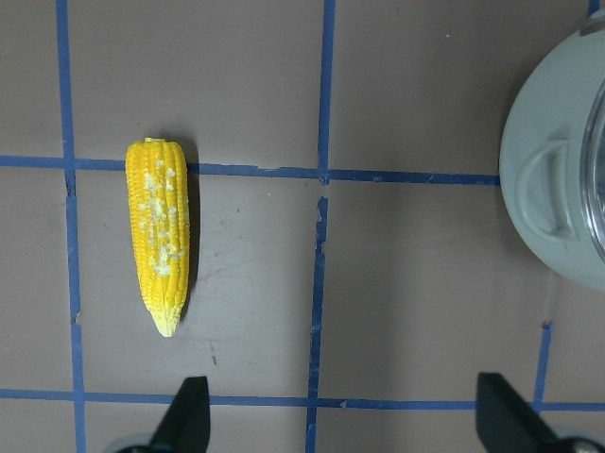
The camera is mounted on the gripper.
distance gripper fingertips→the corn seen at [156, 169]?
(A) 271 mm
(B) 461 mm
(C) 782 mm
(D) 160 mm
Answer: (A)
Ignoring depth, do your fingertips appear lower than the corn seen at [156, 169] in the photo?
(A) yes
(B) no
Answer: (A)
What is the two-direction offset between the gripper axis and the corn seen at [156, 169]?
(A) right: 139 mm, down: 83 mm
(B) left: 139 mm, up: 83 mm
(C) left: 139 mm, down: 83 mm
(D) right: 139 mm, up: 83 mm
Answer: (B)
